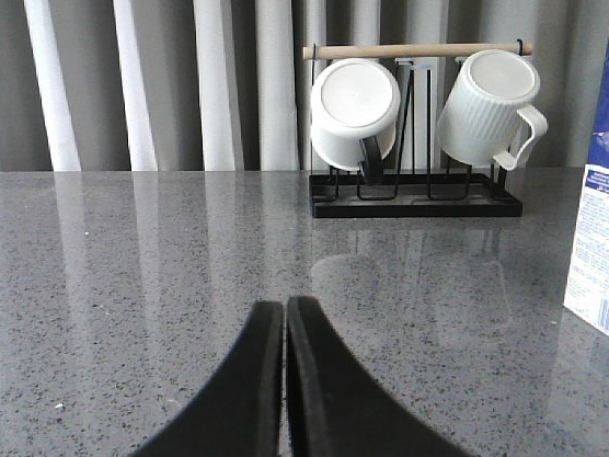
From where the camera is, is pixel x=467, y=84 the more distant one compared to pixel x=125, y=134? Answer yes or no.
No
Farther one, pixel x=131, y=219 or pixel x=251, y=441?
Between pixel x=251, y=441 and pixel x=131, y=219, the one that lies farther from the camera is pixel x=131, y=219.
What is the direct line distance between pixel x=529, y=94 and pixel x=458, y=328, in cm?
Pixel x=529, y=94 and pixel x=458, y=328 sit about 26.0 cm from each other.
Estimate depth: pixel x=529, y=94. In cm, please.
Pixel x=529, y=94 is at a depth of 50.6 cm.
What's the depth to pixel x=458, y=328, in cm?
Relative to the camera, pixel x=458, y=328 sits at a depth of 36.9 cm.
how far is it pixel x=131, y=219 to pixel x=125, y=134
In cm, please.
Measured in 3D, the distance from pixel x=131, y=219 to pixel x=125, y=134 is 27.4 cm.
